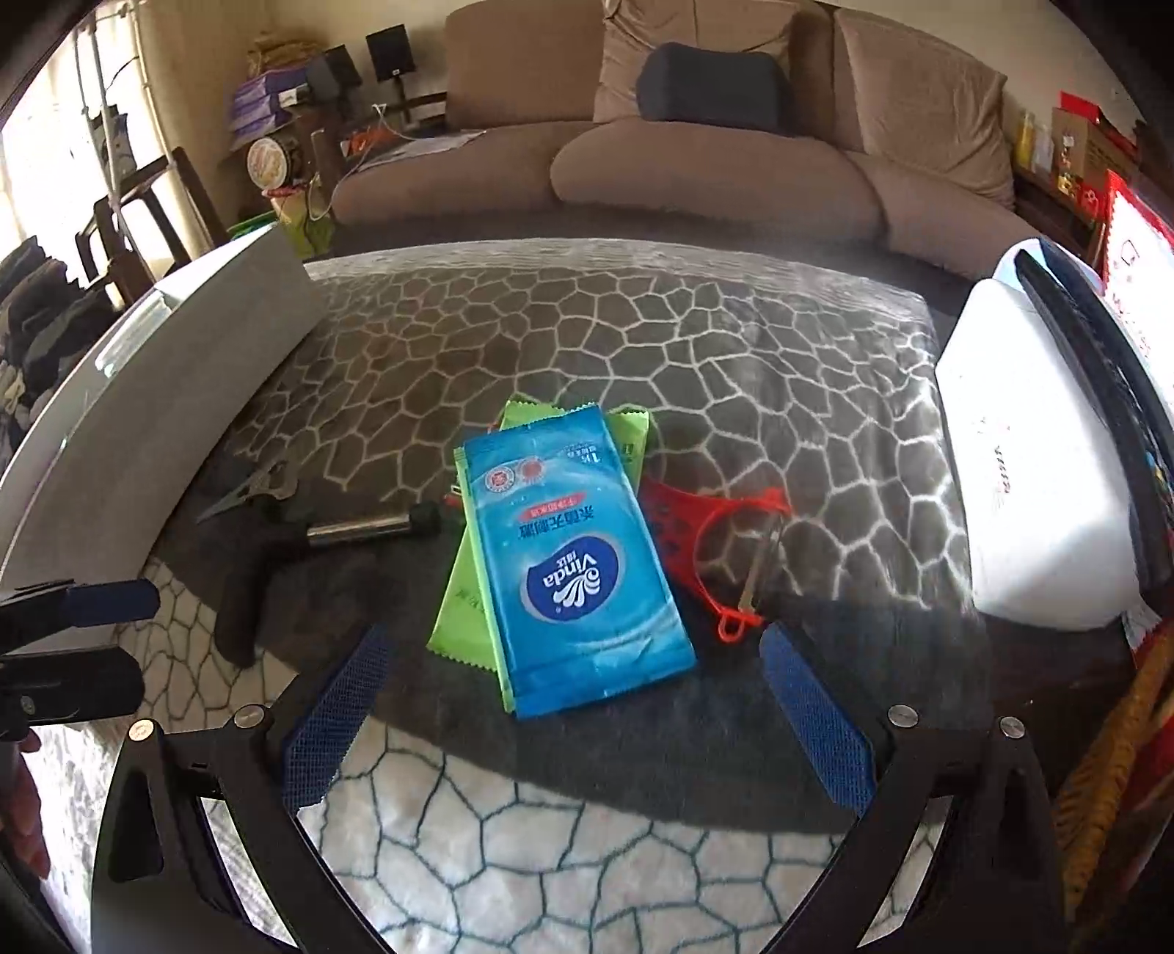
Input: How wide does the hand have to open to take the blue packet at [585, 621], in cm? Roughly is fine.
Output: about 7 cm
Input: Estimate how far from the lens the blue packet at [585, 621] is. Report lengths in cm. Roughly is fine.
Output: about 16 cm
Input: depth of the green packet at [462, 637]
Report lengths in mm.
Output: about 165 mm
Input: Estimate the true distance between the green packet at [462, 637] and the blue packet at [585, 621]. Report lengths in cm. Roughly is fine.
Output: about 5 cm
